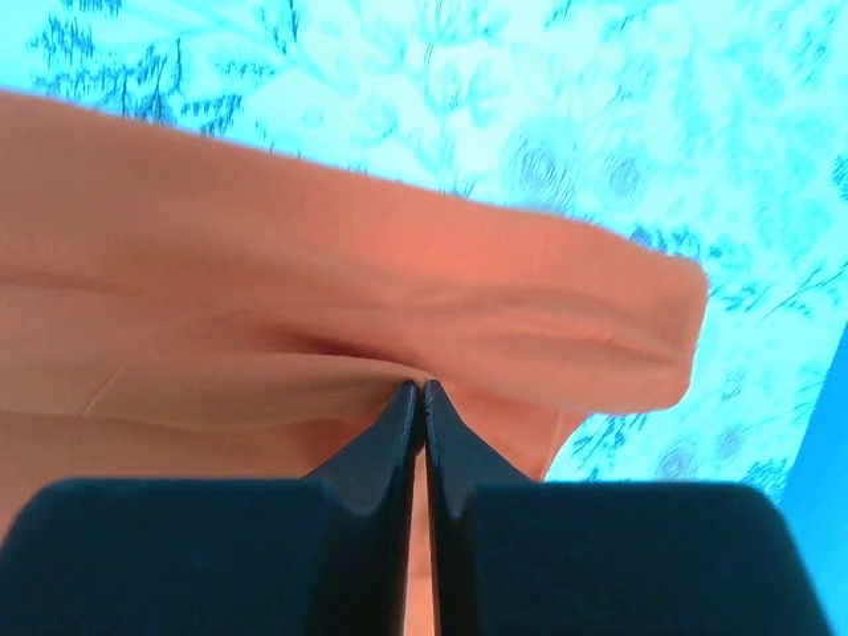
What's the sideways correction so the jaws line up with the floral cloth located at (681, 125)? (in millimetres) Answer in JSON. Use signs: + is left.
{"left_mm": -111}
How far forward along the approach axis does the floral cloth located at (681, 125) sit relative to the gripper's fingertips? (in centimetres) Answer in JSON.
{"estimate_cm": 12.7}
